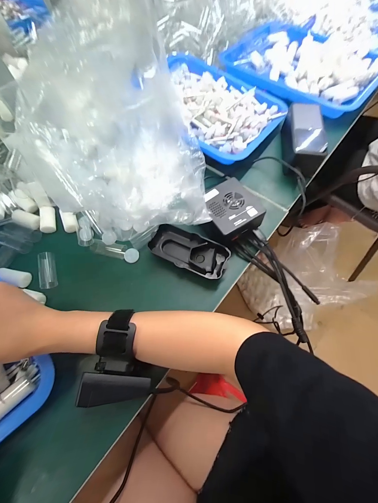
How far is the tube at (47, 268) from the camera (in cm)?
30.6
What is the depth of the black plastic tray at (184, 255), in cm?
30.7
